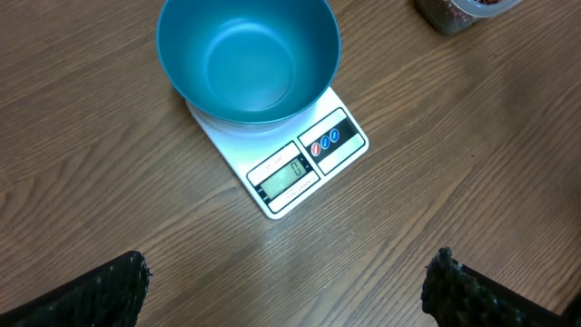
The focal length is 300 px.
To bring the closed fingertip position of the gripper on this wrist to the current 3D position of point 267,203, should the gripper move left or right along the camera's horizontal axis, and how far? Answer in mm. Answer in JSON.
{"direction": "left", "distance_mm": 26}

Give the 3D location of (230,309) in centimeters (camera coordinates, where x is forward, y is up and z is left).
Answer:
(31.2, -15.4, 6.5)

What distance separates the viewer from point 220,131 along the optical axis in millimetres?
322

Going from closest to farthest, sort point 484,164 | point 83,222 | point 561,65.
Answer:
1. point 83,222
2. point 484,164
3. point 561,65

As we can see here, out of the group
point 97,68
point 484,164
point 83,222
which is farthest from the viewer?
point 484,164

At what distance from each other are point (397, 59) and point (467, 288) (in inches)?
15.17

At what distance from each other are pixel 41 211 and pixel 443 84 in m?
0.51

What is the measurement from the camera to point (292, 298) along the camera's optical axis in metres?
0.32

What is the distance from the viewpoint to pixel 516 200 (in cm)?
38.5

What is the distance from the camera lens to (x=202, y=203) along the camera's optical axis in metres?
0.33

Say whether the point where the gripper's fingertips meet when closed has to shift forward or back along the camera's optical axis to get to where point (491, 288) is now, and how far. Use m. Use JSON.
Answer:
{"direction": "back", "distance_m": 0.026}

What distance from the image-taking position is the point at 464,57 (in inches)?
16.52

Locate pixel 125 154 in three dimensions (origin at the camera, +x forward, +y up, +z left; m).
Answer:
(0.329, 0.011, 0.186)

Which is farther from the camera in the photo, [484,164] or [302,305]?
[484,164]

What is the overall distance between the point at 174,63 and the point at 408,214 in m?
0.31

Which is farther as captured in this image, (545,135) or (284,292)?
(545,135)

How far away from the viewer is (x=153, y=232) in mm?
317

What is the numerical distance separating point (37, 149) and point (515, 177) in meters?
0.58

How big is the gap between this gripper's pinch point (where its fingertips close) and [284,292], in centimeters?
25.2

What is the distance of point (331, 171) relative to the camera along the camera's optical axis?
0.34m

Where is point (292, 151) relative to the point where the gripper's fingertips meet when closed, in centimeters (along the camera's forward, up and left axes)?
(24.0, 4.9, -0.2)

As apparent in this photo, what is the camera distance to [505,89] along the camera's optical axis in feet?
1.37

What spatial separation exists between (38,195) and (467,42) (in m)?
0.58

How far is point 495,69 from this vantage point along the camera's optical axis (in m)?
0.42

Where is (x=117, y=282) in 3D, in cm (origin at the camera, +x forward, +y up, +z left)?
(8.0, -3.2, 4.8)

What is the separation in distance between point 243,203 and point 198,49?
0.17m

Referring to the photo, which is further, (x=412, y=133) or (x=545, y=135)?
(x=545, y=135)
